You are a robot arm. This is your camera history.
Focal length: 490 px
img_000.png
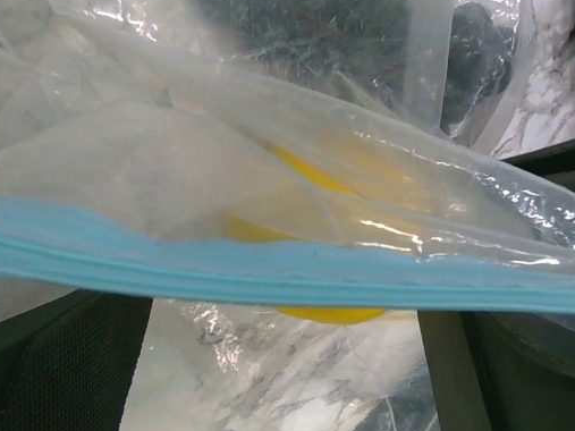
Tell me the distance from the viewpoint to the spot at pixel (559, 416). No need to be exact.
3 inches
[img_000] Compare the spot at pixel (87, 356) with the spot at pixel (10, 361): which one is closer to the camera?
the spot at pixel (10, 361)
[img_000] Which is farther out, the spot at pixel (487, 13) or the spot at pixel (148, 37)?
the spot at pixel (487, 13)
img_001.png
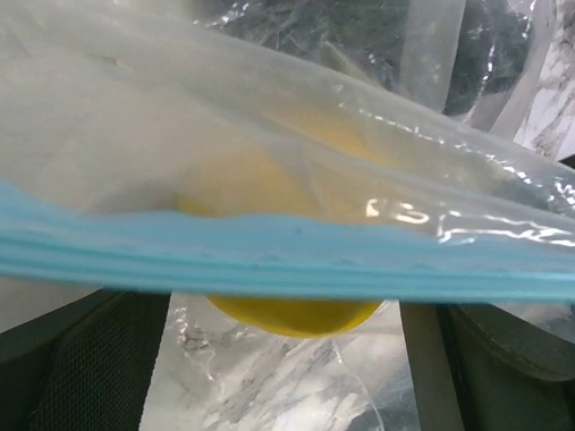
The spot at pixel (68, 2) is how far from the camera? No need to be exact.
5 inches
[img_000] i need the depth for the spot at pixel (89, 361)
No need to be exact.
4 inches
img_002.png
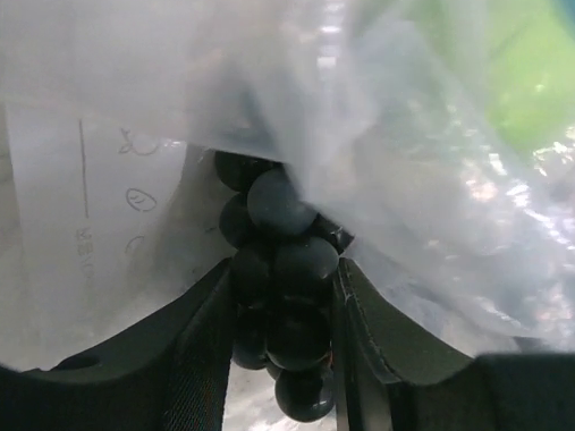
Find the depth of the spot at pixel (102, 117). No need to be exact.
5 inches
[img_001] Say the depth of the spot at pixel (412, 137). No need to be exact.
7 inches
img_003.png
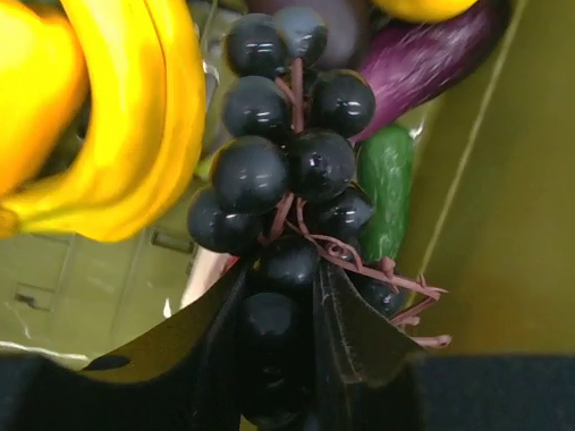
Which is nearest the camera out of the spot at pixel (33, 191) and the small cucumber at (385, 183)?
the spot at pixel (33, 191)
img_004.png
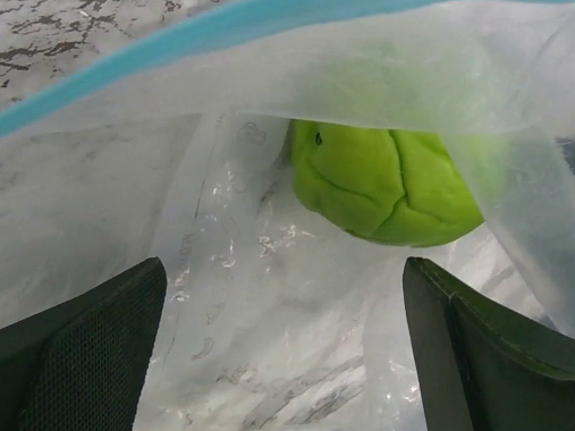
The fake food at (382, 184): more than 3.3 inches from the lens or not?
yes
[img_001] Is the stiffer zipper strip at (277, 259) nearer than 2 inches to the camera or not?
no
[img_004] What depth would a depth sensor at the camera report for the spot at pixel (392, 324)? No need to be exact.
10 inches
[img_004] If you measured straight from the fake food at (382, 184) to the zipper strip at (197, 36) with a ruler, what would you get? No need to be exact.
3 inches
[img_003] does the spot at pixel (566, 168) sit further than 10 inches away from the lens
no
